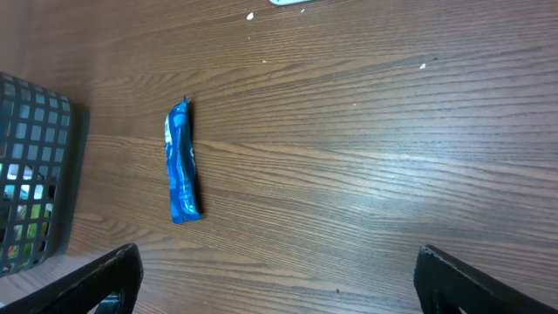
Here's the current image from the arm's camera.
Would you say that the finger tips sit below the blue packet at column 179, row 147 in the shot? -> Yes
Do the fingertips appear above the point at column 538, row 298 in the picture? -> Yes
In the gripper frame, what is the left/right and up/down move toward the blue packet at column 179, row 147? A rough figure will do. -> Left by 6 inches, then down by 4 inches
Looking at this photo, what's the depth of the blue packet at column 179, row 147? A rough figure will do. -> 17 inches
